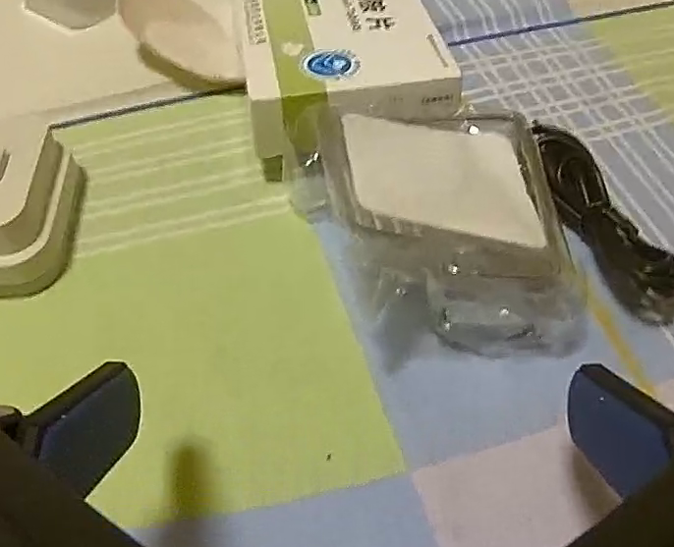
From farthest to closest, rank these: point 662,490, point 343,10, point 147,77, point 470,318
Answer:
point 147,77 → point 343,10 → point 470,318 → point 662,490

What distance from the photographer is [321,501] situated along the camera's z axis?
181 millimetres

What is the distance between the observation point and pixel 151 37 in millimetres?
290

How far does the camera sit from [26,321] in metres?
0.220

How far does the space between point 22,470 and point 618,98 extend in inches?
10.33

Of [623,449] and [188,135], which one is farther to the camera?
[188,135]

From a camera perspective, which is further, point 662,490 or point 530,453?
point 530,453

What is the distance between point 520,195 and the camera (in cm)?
20.6

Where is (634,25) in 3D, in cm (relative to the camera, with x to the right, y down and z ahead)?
(13.8, -11.3, 30.7)

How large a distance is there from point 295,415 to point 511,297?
0.216ft

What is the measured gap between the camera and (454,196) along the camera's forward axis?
0.652ft

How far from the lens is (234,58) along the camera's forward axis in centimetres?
29.2

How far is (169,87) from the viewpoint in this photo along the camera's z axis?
29.0 centimetres

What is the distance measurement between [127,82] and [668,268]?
223 millimetres

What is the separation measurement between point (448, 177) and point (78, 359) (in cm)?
12.2

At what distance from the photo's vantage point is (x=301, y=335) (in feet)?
0.702

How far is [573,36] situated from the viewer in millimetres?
301

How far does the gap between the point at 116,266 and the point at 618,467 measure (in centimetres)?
17.0

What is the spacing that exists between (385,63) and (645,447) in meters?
0.169

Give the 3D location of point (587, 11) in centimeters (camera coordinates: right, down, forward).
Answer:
(11.8, -12.1, 31.5)

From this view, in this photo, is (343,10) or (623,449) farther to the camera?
(343,10)

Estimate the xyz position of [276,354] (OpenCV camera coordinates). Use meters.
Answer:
(-0.017, 0.023, 0.210)

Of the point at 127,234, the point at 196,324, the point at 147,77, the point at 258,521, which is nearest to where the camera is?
the point at 258,521
